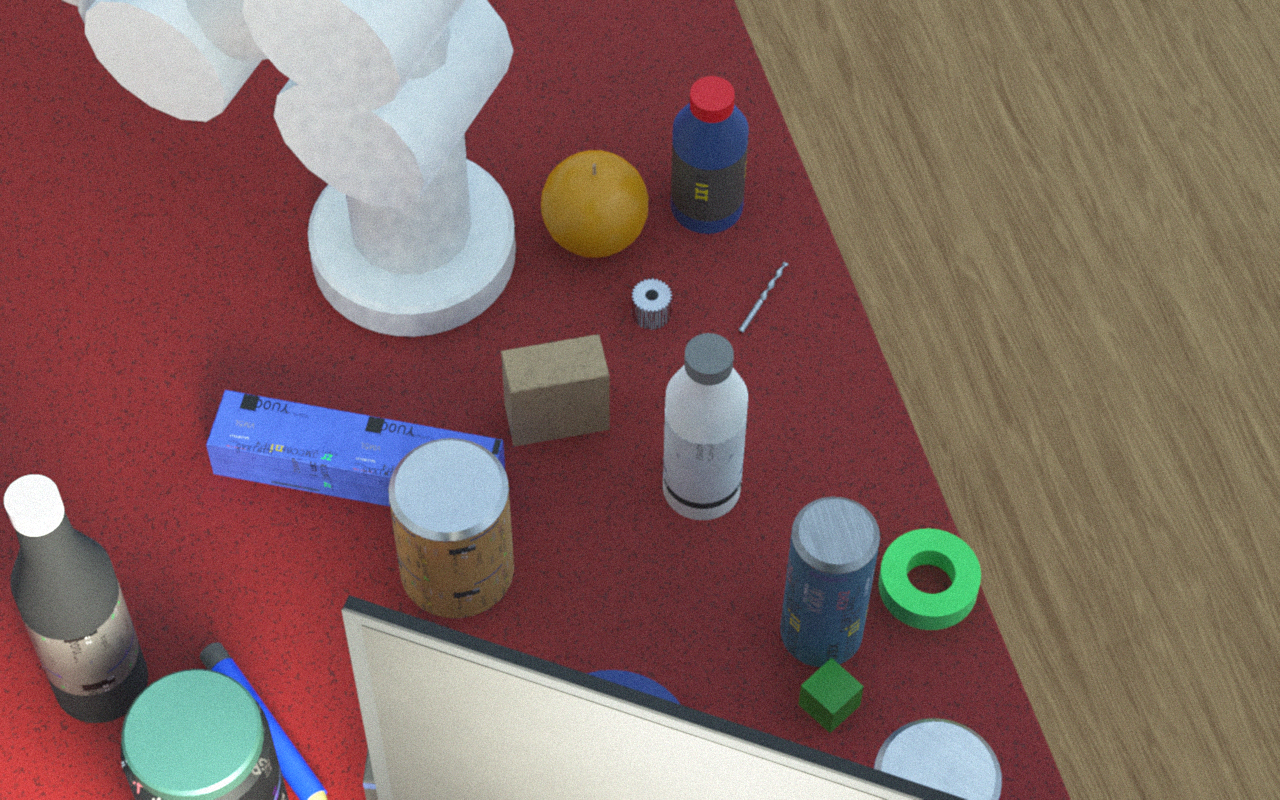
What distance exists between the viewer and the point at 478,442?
66.46 inches

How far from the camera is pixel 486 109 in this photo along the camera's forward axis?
74.28 inches

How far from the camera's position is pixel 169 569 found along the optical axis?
1681 mm

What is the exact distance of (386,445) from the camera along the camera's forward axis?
66.39 inches

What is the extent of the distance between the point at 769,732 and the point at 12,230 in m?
0.65

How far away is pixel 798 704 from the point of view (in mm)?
1632

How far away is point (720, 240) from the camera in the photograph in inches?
71.86

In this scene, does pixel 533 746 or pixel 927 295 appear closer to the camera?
pixel 533 746

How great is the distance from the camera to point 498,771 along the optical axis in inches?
48.07

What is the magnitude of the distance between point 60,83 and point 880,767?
827mm

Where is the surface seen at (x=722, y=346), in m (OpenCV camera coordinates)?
(0.051, -0.033, 1.584)

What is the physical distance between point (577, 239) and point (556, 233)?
0.70 inches

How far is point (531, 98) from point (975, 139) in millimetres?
1243

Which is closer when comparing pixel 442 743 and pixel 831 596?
pixel 442 743

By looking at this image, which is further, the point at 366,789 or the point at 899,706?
the point at 899,706

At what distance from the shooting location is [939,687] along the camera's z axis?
1.64 metres

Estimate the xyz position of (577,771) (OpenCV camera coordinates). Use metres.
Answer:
(-0.029, 0.171, 1.188)
